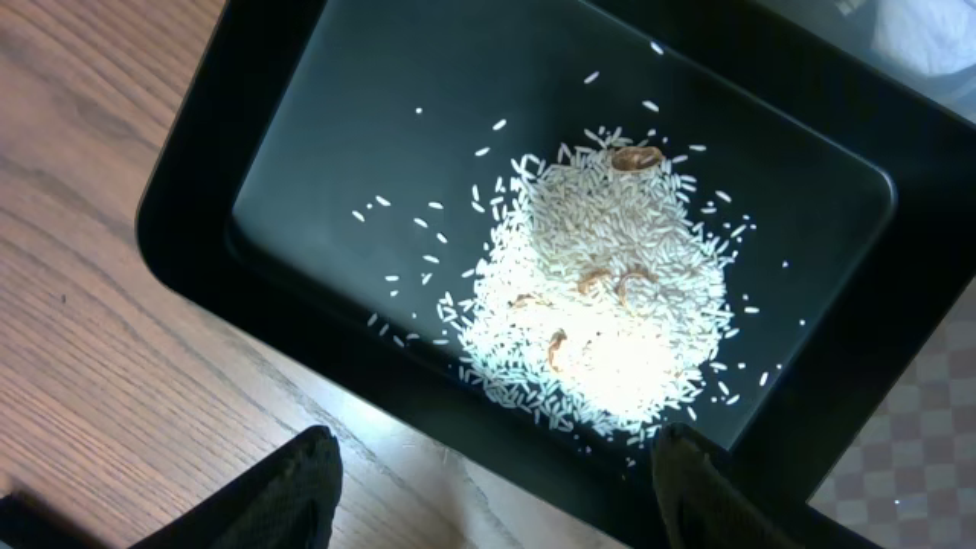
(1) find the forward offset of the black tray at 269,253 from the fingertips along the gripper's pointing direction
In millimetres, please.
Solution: Around 134 mm to go.
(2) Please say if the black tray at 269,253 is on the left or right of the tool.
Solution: Looks like left.
